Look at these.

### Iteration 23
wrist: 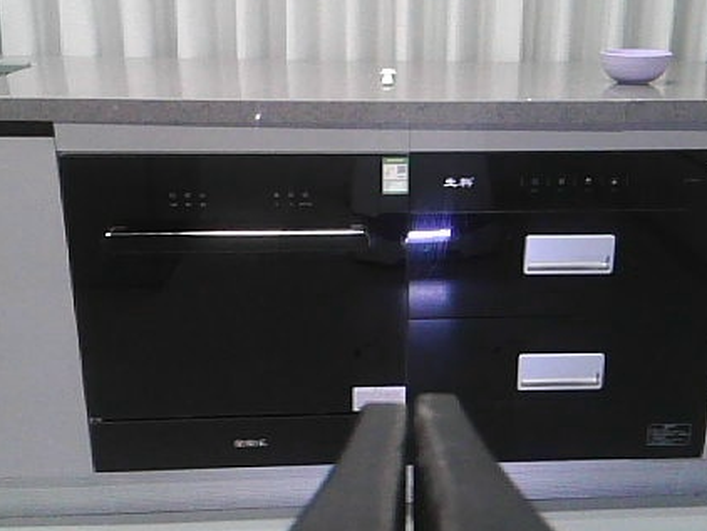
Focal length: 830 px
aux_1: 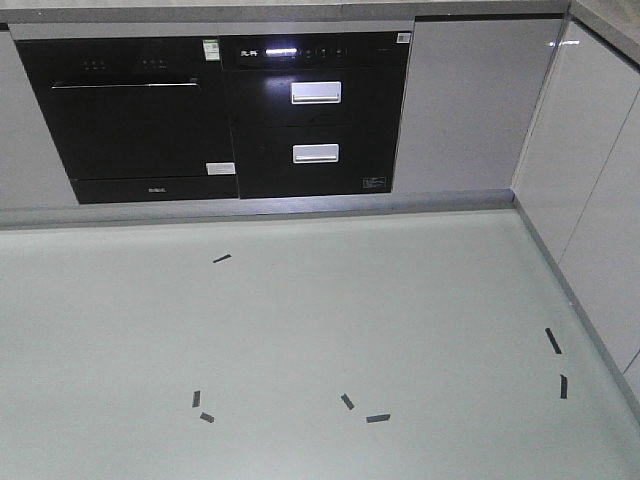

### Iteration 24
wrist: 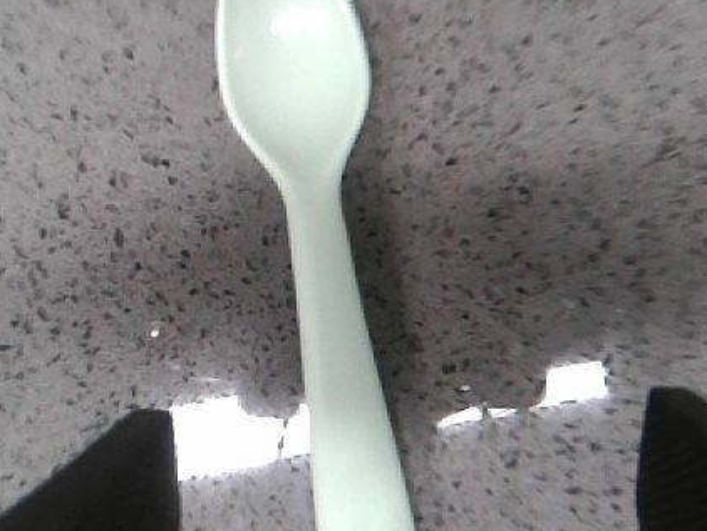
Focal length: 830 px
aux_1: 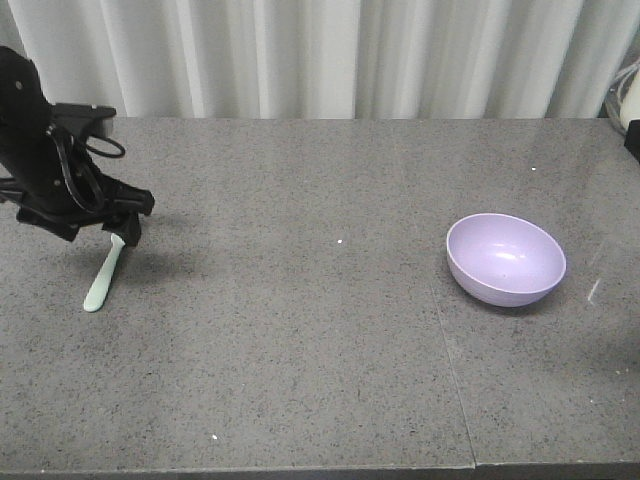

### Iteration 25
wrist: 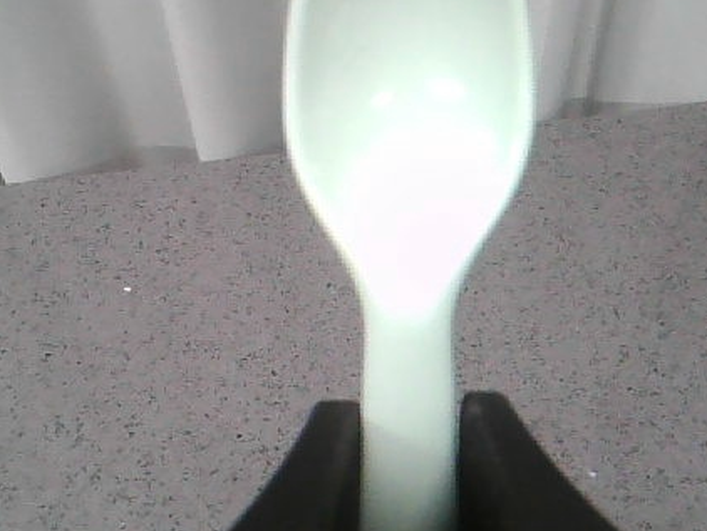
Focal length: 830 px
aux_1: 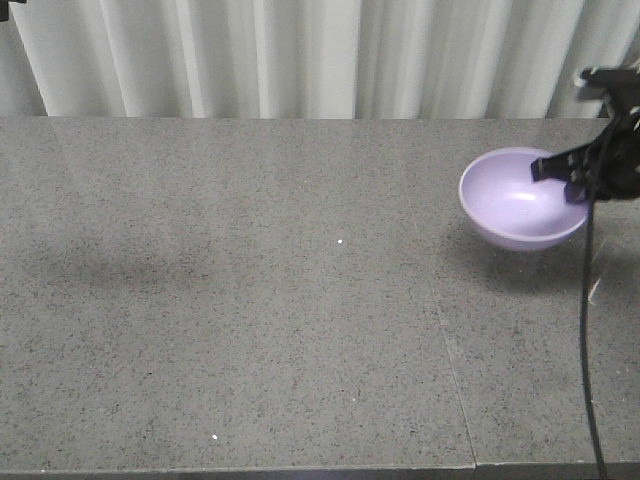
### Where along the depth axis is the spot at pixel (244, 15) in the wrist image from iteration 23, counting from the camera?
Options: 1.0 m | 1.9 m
1.9 m

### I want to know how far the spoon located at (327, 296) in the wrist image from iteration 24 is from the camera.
0.2 m

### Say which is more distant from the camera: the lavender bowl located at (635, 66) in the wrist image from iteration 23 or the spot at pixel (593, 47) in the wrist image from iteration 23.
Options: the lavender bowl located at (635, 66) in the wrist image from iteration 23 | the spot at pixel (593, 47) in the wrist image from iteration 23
the spot at pixel (593, 47) in the wrist image from iteration 23

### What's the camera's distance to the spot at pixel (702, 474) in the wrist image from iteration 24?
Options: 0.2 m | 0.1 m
0.1 m

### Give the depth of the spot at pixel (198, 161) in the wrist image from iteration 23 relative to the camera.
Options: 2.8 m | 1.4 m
1.4 m

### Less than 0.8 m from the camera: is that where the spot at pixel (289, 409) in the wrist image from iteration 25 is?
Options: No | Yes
Yes

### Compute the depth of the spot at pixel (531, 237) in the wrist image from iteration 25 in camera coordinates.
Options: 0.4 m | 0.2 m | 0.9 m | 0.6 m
0.6 m

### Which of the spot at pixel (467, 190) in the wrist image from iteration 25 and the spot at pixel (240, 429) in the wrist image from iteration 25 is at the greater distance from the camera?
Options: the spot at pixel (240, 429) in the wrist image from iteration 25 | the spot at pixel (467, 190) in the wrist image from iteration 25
the spot at pixel (240, 429) in the wrist image from iteration 25

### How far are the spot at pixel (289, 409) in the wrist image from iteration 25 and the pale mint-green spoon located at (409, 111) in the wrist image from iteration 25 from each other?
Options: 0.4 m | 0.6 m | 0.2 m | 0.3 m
0.4 m

